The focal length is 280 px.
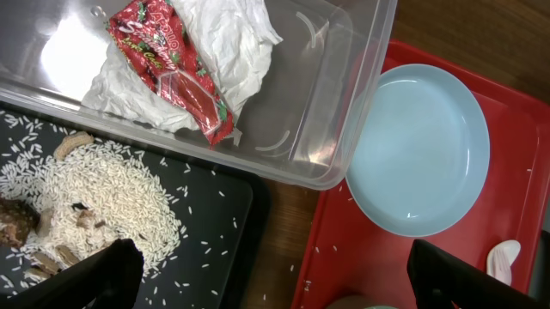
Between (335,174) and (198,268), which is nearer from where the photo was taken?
(335,174)

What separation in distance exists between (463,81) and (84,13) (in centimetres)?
39.7

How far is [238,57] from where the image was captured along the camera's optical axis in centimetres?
23.6

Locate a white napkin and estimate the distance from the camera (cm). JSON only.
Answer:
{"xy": [236, 34], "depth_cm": 23.1}

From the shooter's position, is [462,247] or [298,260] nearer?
[298,260]

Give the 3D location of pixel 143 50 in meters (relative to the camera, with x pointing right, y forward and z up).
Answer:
(-0.106, 0.222, 0.084)

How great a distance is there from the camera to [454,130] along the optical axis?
32.3cm

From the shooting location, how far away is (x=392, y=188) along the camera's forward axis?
309 mm

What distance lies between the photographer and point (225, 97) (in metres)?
0.24

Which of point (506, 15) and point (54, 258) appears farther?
point (506, 15)

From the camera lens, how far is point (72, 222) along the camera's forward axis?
23.8 cm

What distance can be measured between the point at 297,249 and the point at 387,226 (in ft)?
0.32

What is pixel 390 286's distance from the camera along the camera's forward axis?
1.030ft

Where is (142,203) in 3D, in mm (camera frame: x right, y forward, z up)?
(-121, 251, -44)

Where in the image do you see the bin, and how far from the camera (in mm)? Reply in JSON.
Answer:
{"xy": [334, 94], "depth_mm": 288}

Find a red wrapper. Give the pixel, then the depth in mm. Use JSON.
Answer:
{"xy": [172, 63], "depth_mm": 223}

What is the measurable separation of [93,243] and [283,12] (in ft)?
0.91

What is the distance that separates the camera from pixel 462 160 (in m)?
0.32

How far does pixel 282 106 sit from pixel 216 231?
0.14 metres

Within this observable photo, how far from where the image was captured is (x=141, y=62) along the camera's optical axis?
0.22 meters
